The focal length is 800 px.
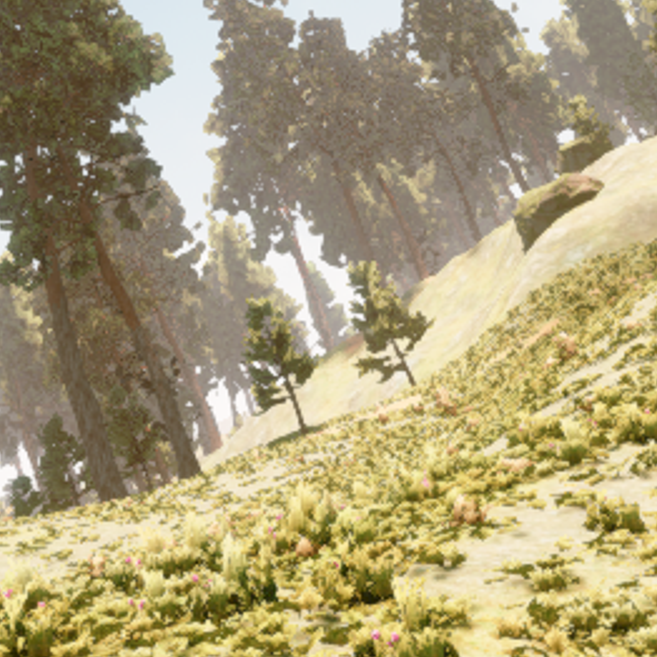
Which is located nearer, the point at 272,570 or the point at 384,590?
the point at 384,590

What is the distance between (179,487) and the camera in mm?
27432

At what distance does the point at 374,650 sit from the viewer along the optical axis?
5754 mm

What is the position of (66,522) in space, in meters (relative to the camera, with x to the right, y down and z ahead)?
(-7.11, 5.01, 24.02)

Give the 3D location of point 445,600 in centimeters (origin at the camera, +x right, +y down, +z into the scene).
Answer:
(91, 198, 661)

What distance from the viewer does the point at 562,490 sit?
968 centimetres

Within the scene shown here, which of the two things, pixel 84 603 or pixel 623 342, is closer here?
pixel 84 603

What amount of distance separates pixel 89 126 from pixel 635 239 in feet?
91.9

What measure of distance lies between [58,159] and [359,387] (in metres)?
30.6

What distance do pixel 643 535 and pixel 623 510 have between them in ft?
1.13

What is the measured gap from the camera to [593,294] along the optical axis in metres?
31.4

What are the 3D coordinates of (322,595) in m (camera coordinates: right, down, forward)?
(-0.02, 1.98, 6.82)

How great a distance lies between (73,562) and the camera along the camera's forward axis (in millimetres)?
20005

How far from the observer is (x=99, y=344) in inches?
2230

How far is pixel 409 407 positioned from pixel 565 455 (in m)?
20.5

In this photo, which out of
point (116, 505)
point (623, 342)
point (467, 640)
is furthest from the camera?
point (116, 505)

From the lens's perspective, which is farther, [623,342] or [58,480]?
[58,480]

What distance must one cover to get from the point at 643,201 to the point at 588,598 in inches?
1464

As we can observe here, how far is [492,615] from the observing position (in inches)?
251

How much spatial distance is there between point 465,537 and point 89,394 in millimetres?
34187

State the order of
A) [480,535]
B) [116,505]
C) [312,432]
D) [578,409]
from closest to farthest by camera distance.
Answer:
[480,535]
[578,409]
[116,505]
[312,432]

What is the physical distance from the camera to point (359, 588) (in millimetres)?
6726

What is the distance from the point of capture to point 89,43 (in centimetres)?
4127
